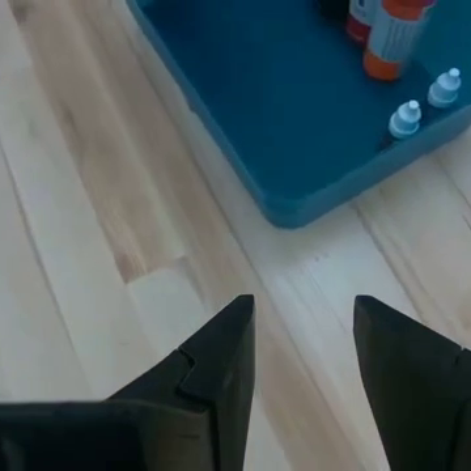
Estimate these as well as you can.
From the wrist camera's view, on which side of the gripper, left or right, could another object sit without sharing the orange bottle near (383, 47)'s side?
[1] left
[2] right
1
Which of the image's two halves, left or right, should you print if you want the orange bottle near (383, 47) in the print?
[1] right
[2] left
1
